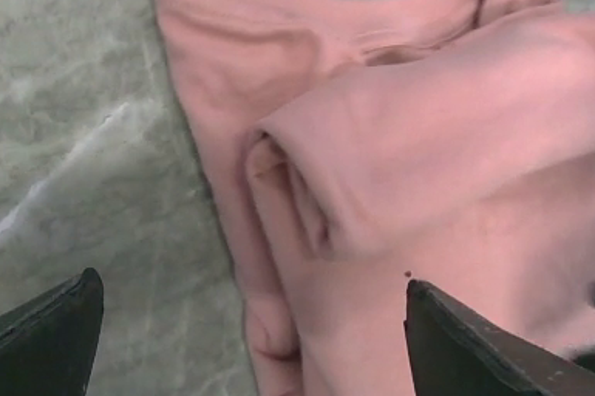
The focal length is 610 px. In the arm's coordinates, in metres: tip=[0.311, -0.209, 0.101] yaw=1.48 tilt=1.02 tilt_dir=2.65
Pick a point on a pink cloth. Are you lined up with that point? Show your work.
Pink cloth: pixel (424, 133)
Where the gripper would land if it went straight down: (135, 269)
Error right in the image ≈ 0.078 m
Error up in the image ≈ 0.049 m
Image right, in the arm's axes = (cos(yaw), sin(yaw)) = (cos(1.48), sin(1.48)) = (0.091, 0.996)
Image up, in the arm's axes = (-sin(yaw), cos(yaw)) = (-0.996, 0.091)
Move = error right × image right + error up × image up = 0.078 × (0.091, 0.996) + 0.049 × (-0.996, 0.091) = (-0.042, 0.082) m
Target = tip + move = (0.311, -0.209) + (-0.042, 0.082) = (0.269, -0.127) m
Length of the move = √((-0.042)² + 0.082²) = 0.092 m
Lined up (within 0.02 m)? 0.092 ≥ 0.02, so no
